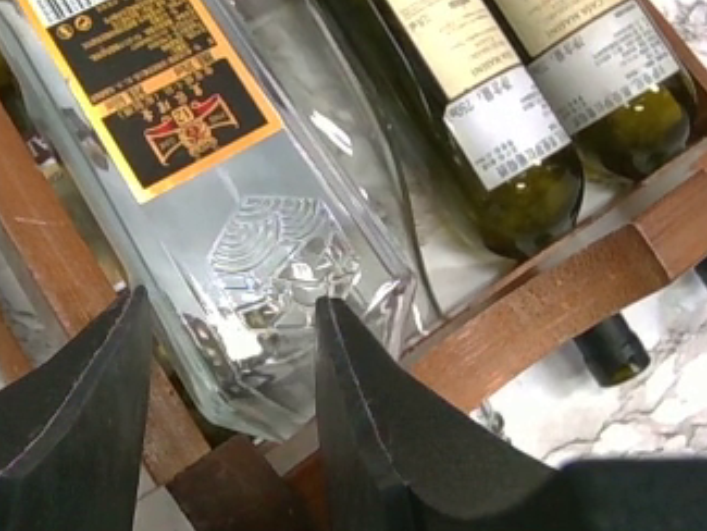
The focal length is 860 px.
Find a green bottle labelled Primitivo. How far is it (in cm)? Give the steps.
Location: (416, 25)
Opposite edges: (391, 92), (497, 20)
Span in the image = sqrt((497 - 391)**2 + (92 - 20)**2) = 128 px
Real span ~ 6.3 cm
Distance from the camera = focal length * real span / span in the image = 860 * 6.3 / 128 = 42.3 cm
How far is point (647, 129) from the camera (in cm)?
45.2
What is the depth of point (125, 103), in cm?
22.7
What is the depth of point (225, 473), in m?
0.15
